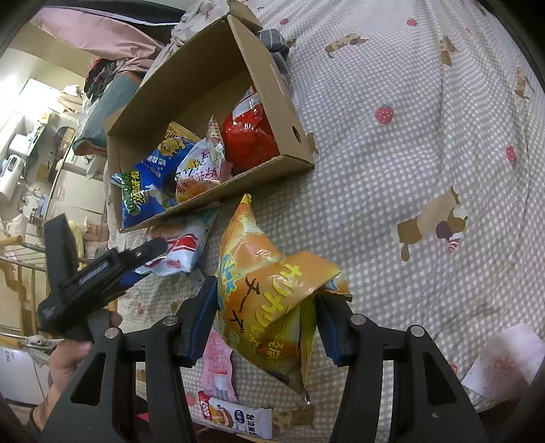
- Please determine how far apart the checked bedspread at 425,143 and the orange chip bag at 272,306 are. Give it in cm.
= 19.9
- Is the orange chip bag at 272,306 nearer the camera than the checked bedspread at 425,143, or is it the reverse?
= orange chip bag
- Tell me how much more distant the cardboard box at 268,89 is than point 325,315. Give it in cm.
= 7.5
- camera to point 383,271 distance pls
Give it in cm.
= 15.0
- What's farther from the viewpoint: point 238,79 or point 246,396?
= point 238,79
- The cardboard box at 268,89 and point 420,116: distance in cm?
= 15.5
- Which is closer: point 404,146, point 124,188?
= point 404,146
- Give the depth of point 420,116 relative to the camera. Give it in cm.
= 14.7
